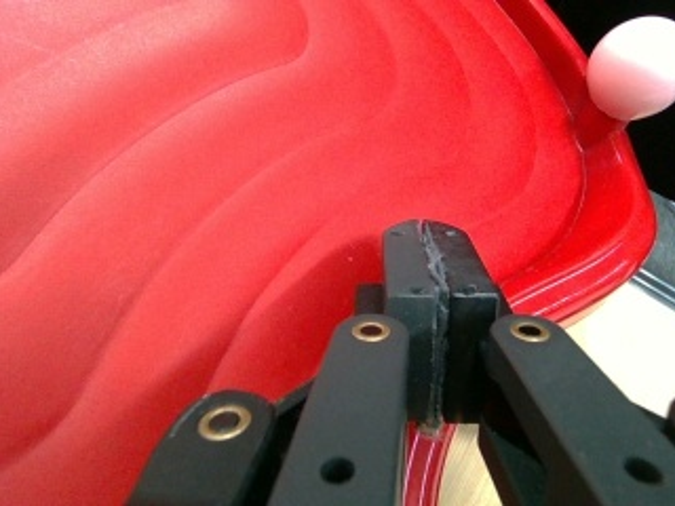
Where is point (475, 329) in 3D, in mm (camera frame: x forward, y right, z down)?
(77, 24, 13)

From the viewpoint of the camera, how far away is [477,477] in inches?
14.54

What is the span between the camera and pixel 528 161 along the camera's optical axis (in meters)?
0.149

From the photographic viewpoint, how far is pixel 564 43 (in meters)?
0.160

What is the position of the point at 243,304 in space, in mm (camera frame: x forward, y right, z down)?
(95, -19, 11)

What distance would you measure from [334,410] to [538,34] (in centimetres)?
16.5

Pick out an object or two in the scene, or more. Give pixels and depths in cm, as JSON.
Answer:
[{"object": "pink ball", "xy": [642, 66], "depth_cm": 13.5}, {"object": "lid", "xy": [245, 190], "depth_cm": 10.2}]

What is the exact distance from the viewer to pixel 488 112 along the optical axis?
5.69 inches

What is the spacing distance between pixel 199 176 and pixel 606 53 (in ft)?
0.438

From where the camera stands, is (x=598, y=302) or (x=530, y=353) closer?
(x=530, y=353)

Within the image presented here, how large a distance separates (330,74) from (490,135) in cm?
5.7

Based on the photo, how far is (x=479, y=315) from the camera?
7.7 centimetres

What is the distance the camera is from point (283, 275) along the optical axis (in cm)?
10.0

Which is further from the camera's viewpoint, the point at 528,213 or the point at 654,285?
the point at 654,285

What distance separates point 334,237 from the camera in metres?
0.107

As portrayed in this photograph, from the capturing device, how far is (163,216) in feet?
0.306

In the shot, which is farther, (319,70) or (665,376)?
(665,376)

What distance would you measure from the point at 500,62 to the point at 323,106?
0.077 meters
